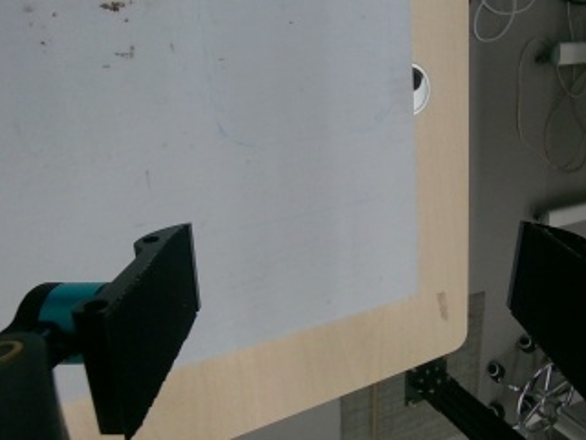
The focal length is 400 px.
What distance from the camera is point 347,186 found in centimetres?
40.0

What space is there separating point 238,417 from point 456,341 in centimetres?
30.3

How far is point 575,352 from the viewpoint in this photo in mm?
80

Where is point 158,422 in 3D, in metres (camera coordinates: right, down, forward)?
(-0.134, 0.203, 0.403)

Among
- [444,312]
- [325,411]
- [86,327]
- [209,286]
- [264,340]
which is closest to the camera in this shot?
[86,327]

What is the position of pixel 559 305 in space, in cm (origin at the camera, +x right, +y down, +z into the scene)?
(5.9, 1.9, 8.5)

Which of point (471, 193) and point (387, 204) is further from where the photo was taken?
point (471, 193)

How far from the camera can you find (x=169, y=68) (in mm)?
323

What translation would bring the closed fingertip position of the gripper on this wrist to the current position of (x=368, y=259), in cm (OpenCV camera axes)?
(6.9, 3.6, 31.7)

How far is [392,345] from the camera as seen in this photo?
0.494 m

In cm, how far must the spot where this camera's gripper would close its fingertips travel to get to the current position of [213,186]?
26.0

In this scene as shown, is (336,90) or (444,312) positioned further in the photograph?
(444,312)

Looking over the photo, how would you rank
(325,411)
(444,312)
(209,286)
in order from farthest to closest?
(325,411)
(444,312)
(209,286)

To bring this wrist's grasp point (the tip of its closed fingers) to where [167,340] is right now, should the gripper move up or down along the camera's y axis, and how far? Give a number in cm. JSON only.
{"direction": "down", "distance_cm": 2.0}

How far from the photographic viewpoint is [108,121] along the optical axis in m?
0.316

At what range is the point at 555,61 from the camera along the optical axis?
1258 mm

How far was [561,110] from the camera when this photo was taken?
55.01 inches

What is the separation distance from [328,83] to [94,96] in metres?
0.197

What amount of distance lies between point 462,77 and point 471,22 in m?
0.935

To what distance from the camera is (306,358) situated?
1.489ft

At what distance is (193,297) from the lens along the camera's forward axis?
0.107 meters

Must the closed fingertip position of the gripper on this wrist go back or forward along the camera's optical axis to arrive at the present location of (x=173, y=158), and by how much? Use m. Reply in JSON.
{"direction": "forward", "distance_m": 0.227}

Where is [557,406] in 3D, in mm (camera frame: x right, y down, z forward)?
(1104, 777, 1600)

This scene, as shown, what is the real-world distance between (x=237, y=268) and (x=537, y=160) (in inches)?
55.86

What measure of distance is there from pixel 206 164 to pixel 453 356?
1416mm

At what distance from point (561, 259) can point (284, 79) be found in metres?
0.309

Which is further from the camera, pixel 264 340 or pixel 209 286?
pixel 264 340
